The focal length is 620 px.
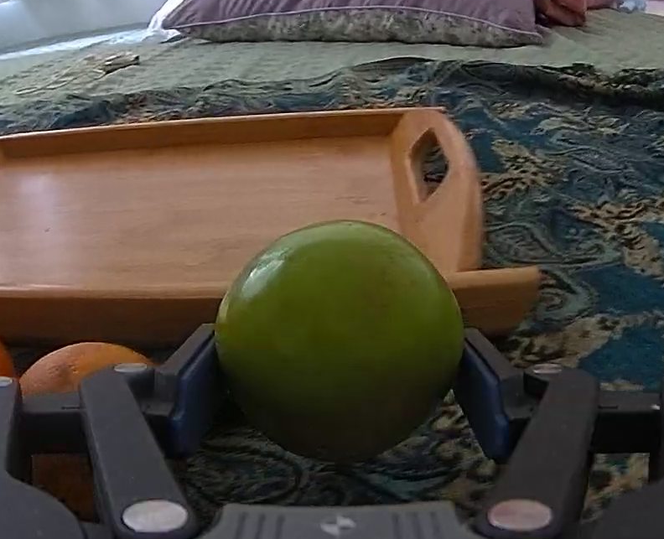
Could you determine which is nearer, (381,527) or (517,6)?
(381,527)

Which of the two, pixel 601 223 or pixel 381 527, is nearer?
pixel 381 527

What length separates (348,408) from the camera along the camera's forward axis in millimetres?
111

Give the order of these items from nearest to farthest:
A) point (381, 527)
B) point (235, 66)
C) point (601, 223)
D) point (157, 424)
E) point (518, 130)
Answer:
point (381, 527) → point (157, 424) → point (601, 223) → point (518, 130) → point (235, 66)

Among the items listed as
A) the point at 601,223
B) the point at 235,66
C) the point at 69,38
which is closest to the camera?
the point at 601,223

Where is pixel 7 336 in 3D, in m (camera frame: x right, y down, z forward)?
(-0.127, 0.030, 0.223)

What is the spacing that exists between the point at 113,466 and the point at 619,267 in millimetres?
227

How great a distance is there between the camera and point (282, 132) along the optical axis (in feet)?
1.403

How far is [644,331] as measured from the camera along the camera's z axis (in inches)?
7.84

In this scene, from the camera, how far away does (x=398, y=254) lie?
0.383 feet

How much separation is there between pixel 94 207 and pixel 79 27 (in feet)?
5.261

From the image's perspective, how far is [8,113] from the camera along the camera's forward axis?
639 millimetres

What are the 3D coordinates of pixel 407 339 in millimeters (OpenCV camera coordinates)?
(13, 13, 111)

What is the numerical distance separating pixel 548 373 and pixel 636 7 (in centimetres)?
141.5

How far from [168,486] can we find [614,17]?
1307 millimetres

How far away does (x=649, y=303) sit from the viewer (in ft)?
0.703

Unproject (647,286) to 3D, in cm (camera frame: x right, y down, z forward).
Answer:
(12.3, 1.0, 22.4)

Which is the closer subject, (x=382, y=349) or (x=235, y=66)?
(x=382, y=349)

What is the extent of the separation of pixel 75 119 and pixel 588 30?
84.7 cm

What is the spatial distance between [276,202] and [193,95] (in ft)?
1.130

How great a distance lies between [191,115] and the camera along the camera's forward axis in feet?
1.720

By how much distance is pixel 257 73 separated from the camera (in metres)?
0.753

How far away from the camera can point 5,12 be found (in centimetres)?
161.6
